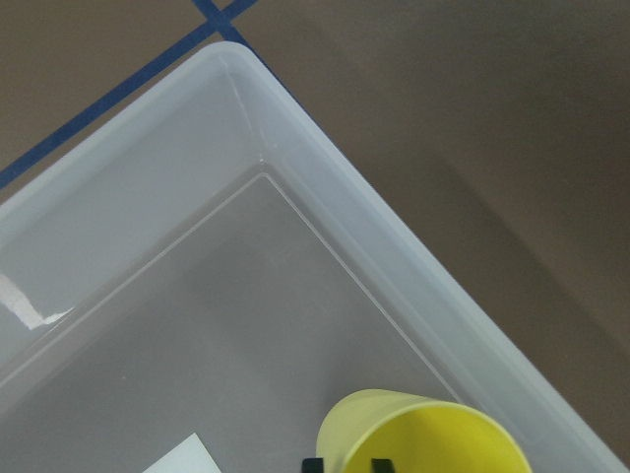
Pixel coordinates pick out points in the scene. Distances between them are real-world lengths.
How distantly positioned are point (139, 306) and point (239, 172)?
0.095 meters

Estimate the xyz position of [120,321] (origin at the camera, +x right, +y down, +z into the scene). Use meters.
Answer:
(-0.109, 0.046, 0.257)

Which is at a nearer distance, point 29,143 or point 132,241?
point 132,241

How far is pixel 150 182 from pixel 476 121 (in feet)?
0.617

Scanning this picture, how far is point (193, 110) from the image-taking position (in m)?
0.193

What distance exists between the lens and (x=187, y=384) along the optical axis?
0.819 feet

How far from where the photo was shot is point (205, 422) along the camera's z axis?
24.6cm

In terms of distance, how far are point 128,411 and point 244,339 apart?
0.073m

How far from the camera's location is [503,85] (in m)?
0.276

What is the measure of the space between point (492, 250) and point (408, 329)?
2.58 inches

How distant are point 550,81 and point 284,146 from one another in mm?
175

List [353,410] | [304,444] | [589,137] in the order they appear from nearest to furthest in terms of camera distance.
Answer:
[353,410] → [304,444] → [589,137]

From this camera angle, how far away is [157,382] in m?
0.250

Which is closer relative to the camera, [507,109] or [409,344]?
[409,344]

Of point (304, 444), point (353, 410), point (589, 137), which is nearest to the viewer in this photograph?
point (353, 410)

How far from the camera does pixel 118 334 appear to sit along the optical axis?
0.256 meters

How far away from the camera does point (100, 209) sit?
0.203 metres

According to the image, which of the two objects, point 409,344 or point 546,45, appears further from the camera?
point 546,45

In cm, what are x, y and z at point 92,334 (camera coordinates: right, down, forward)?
(-12.5, 5.3, 25.6)

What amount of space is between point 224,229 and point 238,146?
0.166 feet

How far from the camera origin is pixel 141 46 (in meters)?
0.291

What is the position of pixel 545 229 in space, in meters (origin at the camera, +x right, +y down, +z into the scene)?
(0.130, -0.006, 0.258)

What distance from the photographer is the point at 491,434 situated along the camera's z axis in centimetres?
18.5
